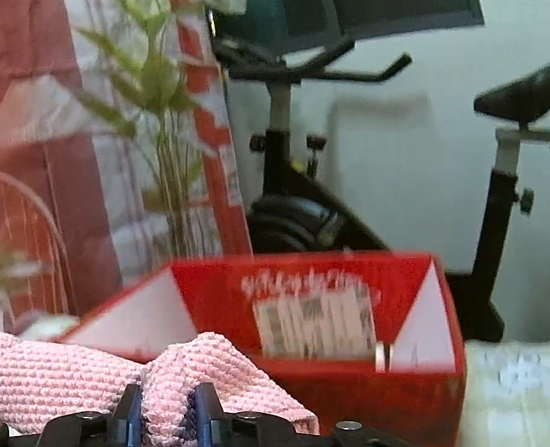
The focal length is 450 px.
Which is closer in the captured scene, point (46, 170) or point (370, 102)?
point (46, 170)

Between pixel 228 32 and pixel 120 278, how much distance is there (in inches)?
43.81

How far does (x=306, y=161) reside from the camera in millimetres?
1204

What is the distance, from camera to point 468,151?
1186 mm

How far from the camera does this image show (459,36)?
1.122 metres

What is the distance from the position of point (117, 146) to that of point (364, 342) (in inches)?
24.74

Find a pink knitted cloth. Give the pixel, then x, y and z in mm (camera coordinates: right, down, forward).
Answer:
(44, 380), at (-79, 54, 137)

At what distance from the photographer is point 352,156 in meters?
1.390

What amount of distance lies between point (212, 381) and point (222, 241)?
38.31 inches

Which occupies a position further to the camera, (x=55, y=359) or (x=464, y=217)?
(x=464, y=217)

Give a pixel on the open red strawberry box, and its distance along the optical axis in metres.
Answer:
(312, 323), 0.490 metres

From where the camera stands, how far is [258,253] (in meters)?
1.281

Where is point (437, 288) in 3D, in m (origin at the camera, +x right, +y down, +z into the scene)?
(0.144, 0.052, 0.380)

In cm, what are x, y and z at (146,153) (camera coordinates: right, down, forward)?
(-26.2, -15.1, 92.3)

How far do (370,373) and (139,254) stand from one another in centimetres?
74.5

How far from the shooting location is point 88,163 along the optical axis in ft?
2.652

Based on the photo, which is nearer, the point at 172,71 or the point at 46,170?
the point at 46,170

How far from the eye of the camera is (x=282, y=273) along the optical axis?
1.613ft

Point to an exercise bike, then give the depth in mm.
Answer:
(278,155), 1201 mm

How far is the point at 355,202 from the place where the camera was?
1.412 metres
